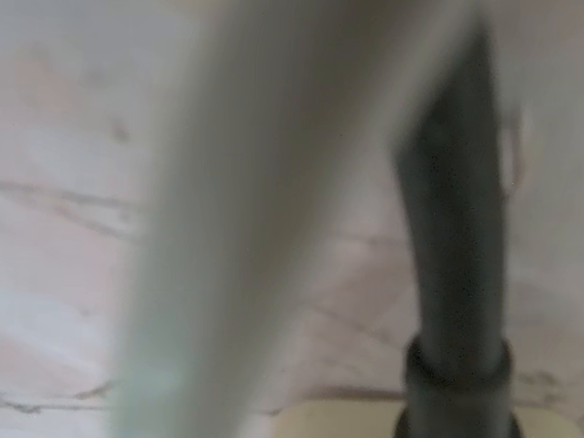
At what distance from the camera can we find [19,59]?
0.159ft

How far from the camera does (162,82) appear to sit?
4.6 cm

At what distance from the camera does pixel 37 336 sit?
0.084 m

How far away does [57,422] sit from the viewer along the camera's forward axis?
0.385ft

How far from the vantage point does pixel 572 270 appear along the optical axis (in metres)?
0.044

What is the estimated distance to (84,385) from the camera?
96mm

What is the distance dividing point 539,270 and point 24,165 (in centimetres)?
5.2

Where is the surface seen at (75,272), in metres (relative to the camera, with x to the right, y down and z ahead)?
(-0.025, 0.006, 0.068)

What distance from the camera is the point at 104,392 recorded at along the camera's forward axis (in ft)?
0.312

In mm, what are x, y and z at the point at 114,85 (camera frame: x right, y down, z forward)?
(-14, -10, 47)

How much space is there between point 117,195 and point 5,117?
0.011 meters

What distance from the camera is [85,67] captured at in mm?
47

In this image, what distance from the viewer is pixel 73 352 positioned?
86mm

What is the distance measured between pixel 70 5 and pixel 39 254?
32mm

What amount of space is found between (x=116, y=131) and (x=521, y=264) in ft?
0.133

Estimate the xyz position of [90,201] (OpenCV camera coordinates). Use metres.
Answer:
(-0.020, -0.001, 0.057)
